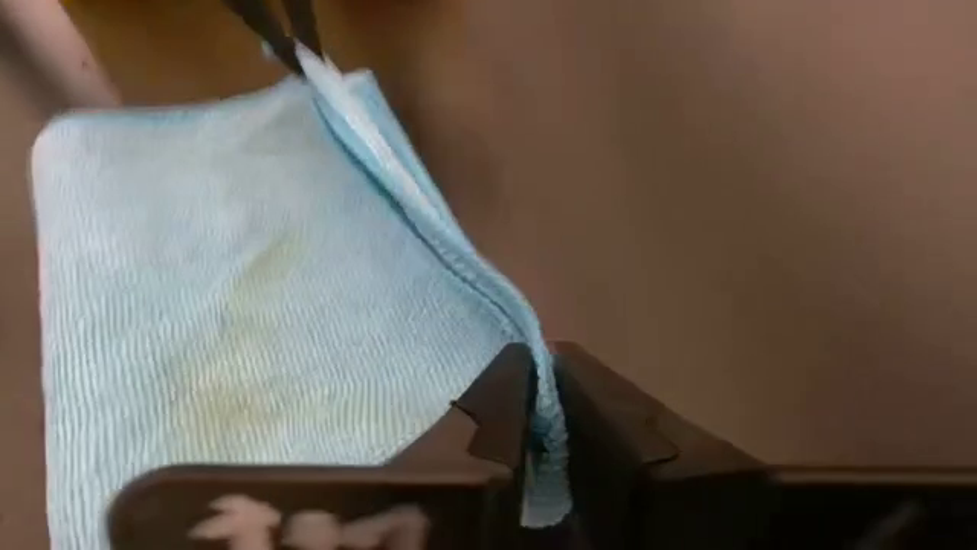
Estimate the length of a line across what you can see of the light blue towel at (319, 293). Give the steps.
Physical span ≈ 16.4 cm
Endpoints: (42, 309), (510, 283)
Span in pixels = √((510 − 42)² + (309 − 283)²) = 469 px
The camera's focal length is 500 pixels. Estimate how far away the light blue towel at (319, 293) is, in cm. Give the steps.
Distance = focal length × physical span / span in pixels = 500 × 16.4 / 469 = 17.5 cm
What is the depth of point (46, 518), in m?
0.140
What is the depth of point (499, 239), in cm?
17.7
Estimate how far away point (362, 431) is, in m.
0.149
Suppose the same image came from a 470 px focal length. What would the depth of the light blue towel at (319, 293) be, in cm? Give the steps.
Distance = focal length × physical span / span in pixels = 470 × 16.4 / 469 = 16.4 cm
